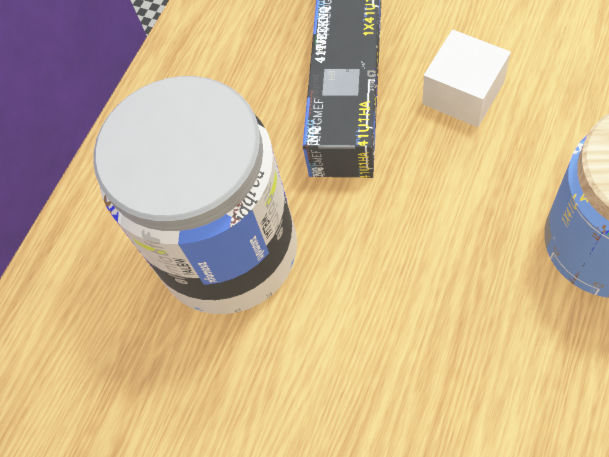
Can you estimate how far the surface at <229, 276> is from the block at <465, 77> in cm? 20.1
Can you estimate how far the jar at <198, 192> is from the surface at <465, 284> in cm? 18.6
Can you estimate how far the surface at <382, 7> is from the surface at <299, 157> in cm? 13.8
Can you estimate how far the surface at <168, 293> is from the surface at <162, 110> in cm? 14.1
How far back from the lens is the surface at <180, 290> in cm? 43.1
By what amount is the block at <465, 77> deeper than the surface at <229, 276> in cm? 7.1
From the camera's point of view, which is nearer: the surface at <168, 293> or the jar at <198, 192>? jar at <198, 192>
